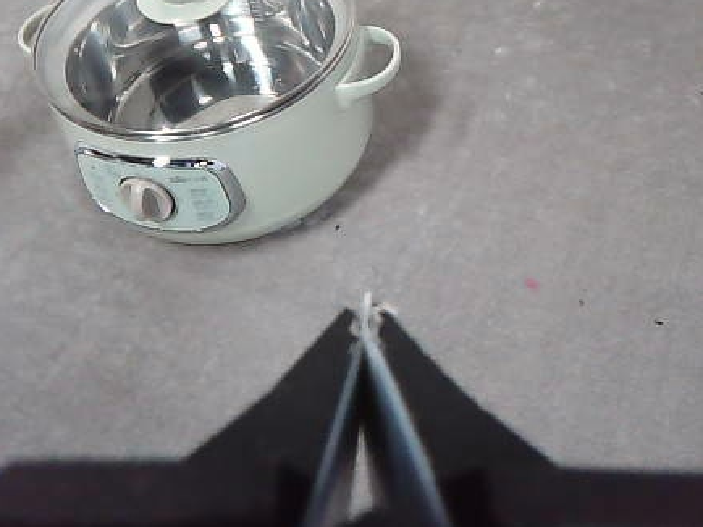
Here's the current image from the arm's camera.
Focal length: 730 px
Tell which is farther away: the handle at pixel column 349, row 89 or the pot at pixel column 199, row 68.
1. the handle 2. the pot
2
How far should the jaws open to grab the knob at pixel column 149, row 201?
1. 0.02 m 2. 0.04 m
2
Tell me how far into the scene the knob at pixel column 149, row 201 sits, measured from the camera.
1. 0.50 m 2. 0.26 m
1
